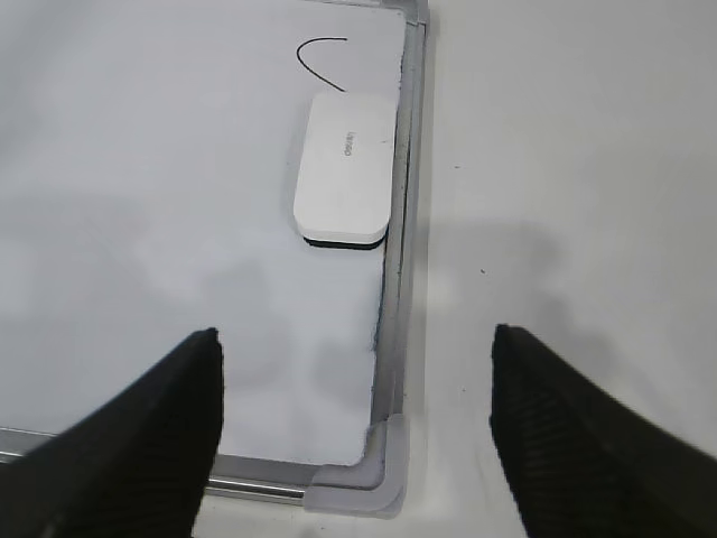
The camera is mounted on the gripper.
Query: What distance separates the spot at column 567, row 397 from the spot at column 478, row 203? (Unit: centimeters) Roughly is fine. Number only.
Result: 32
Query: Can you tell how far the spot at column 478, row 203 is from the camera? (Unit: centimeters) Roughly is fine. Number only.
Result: 40
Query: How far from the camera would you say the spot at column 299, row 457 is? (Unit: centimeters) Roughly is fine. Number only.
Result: 28
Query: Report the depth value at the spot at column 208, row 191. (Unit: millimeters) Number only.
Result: 389
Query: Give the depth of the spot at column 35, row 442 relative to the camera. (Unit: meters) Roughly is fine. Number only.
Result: 0.28
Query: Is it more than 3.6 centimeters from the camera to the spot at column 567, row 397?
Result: Yes.
